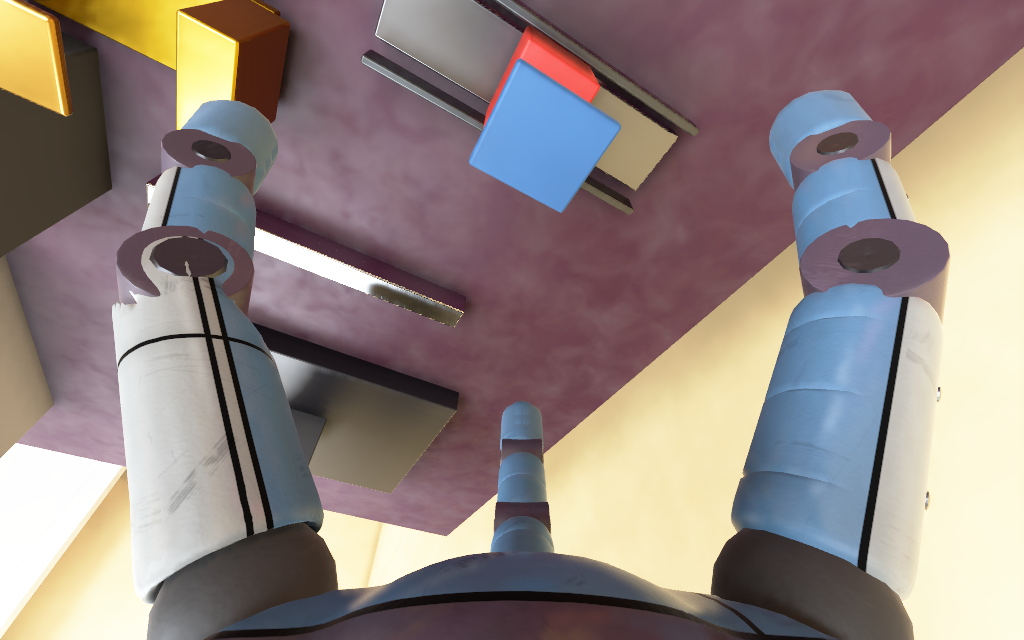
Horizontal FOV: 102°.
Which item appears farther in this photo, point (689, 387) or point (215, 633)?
point (689, 387)

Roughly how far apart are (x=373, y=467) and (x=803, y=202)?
658 mm

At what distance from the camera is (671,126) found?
1.060ft

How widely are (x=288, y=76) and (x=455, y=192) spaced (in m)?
0.144

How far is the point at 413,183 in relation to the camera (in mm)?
357

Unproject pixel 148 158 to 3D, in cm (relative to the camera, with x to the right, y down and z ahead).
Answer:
(-30.1, -13.4, 34.6)

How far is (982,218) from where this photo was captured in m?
0.452

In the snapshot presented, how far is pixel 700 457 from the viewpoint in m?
0.660

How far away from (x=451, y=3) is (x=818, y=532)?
0.316 meters

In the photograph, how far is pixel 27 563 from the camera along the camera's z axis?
156.9 cm

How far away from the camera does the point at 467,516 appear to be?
81.7 cm

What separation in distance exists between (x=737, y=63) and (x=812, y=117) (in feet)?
0.855

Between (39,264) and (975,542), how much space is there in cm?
92.4

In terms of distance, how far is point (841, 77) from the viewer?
29.9 cm

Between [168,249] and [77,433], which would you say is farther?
[77,433]

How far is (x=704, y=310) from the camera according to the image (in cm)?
44.9

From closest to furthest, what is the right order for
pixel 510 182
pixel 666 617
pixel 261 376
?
pixel 666 617, pixel 261 376, pixel 510 182

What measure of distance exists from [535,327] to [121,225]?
410 millimetres

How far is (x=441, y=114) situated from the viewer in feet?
1.049

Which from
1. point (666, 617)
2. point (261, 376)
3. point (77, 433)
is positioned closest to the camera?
point (666, 617)

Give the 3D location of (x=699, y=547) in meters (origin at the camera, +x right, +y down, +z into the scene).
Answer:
(0.271, 0.329, 0.604)

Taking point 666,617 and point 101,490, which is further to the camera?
point 101,490

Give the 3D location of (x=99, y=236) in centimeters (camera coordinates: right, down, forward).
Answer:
(-39.3, -8.0, 39.8)
